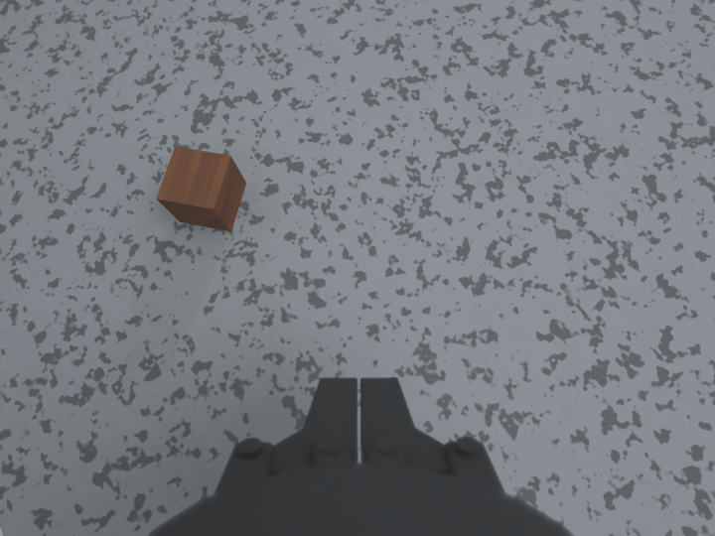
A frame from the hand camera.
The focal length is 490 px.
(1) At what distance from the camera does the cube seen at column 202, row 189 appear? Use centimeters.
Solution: Around 18.0 centimeters
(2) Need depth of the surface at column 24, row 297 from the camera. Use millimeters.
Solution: Around 194 millimeters
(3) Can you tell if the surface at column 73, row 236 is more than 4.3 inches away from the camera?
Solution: Yes
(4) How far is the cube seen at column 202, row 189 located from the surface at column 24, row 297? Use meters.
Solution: Around 0.087 meters
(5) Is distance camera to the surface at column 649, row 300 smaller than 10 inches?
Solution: Yes
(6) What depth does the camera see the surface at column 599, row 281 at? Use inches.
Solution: Around 7.3 inches
